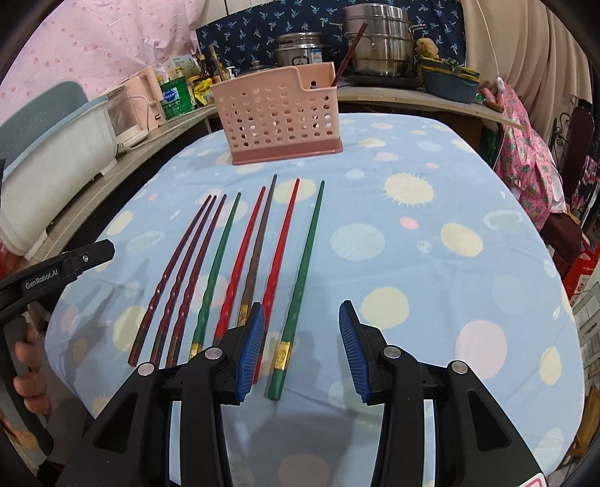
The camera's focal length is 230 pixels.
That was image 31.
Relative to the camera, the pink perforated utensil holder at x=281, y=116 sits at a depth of 0.30 metres.
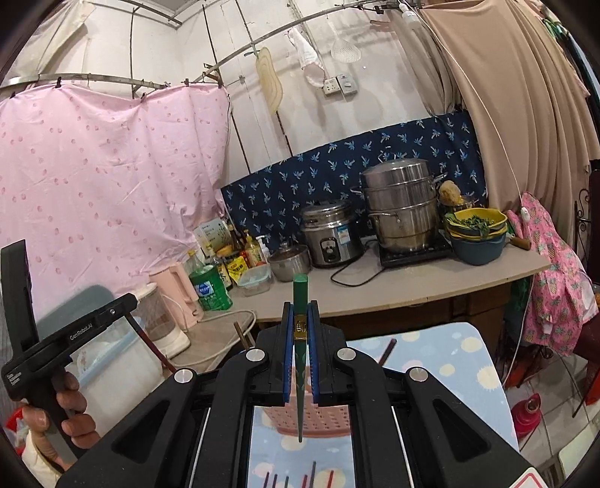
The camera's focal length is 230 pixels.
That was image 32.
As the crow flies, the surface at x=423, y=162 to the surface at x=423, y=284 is 0.42 metres.
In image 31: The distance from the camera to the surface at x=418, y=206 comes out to 0.23 metres.
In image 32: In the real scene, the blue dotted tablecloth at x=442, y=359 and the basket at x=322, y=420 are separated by 0.29 metres, point to point.
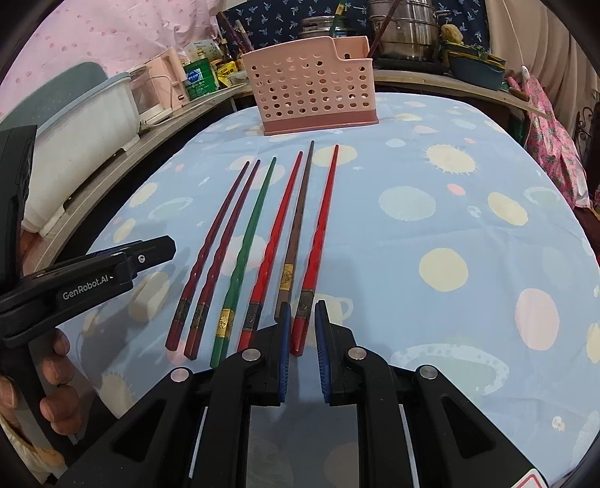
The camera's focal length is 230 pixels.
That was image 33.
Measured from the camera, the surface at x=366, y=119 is 0.30 metres away.
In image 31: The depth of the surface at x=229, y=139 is 0.34 metres.
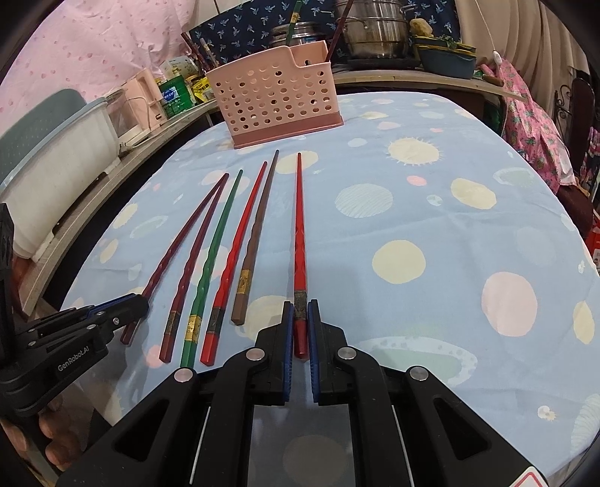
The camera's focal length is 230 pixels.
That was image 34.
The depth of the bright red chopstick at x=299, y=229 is 0.18 metres.
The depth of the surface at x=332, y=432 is 0.09 metres.
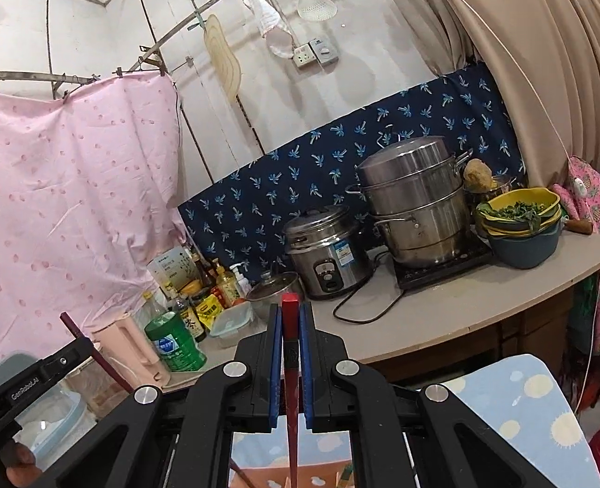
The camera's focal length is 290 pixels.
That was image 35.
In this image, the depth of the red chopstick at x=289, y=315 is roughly 0.12 metres.
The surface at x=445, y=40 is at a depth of 0.78 metres.
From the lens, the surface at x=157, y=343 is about 0.73 metres away.
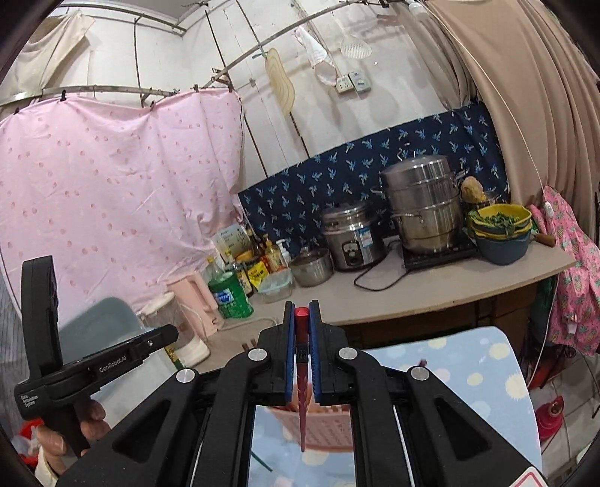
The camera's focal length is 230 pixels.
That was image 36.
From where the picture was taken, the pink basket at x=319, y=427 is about 0.28 metres away.
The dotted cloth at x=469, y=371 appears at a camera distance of 0.33 metres.
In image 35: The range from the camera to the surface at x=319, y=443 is 0.43 metres.
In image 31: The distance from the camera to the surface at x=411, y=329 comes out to 0.14 metres.
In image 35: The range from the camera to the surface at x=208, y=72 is 1.12 metres.
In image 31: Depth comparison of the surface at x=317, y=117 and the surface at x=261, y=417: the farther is the surface at x=317, y=117.
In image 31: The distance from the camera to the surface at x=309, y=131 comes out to 0.31 metres.
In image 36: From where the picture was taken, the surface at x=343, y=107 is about 1.05 metres away.
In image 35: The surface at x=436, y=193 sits 0.65 metres from the camera.
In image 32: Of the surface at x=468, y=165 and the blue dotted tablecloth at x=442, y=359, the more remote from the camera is the surface at x=468, y=165.
